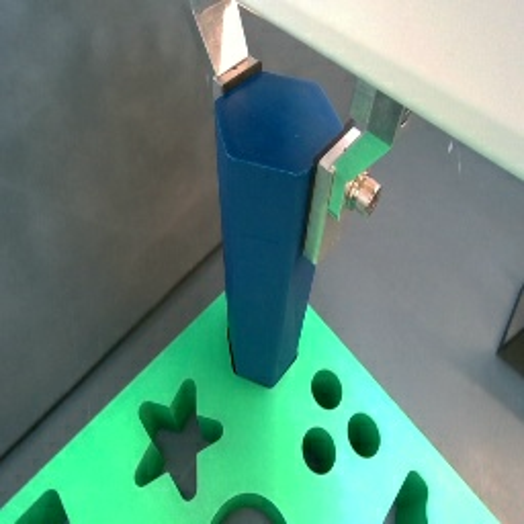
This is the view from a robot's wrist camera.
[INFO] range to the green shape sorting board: 0.212 m
